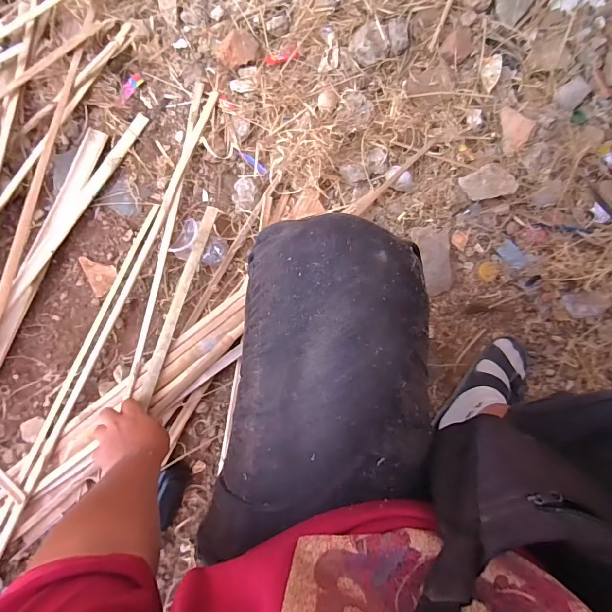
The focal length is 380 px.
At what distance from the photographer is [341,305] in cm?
30.5

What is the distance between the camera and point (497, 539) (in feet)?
0.83

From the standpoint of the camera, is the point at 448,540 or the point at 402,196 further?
the point at 402,196

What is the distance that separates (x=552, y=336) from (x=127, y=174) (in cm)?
90.3

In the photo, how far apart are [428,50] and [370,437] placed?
2.449ft

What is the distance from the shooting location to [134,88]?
28.00 inches

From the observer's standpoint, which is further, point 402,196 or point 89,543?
point 402,196

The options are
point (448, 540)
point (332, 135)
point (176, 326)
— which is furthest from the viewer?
point (176, 326)

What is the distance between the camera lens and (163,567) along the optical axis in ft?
2.39

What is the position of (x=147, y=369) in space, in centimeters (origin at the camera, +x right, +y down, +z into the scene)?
(-27.2, 10.4, 69.9)

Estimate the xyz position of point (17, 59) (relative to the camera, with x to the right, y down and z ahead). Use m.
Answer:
(-0.511, -0.444, 0.664)

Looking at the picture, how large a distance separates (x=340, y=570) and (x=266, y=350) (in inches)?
6.30

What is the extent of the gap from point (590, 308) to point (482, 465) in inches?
22.72

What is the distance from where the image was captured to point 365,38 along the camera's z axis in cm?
66.8

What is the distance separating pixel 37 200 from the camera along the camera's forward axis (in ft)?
2.29

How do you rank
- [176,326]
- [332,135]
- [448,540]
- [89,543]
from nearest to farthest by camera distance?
1. [448,540]
2. [89,543]
3. [332,135]
4. [176,326]

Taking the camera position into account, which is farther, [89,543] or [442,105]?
[442,105]

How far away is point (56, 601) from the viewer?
27.5 centimetres

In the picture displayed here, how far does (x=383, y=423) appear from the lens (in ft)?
1.10

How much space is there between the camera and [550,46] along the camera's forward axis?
68.2 centimetres

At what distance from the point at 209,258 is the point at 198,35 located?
1.442 feet

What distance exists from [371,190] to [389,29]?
32.7cm

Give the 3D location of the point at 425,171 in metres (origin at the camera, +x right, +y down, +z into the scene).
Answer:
(0.241, -0.273, 0.708)
